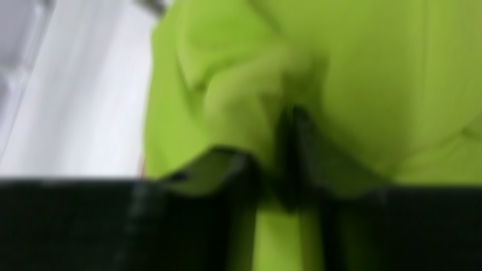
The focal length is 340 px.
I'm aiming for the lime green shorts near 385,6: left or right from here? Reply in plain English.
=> From the hand's current position, the lime green shorts near 385,6 is to the right.
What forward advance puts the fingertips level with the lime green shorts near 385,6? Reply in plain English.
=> Counting only the direction the gripper points, the lime green shorts near 385,6 is ahead of the jaw tips by 7.4cm.
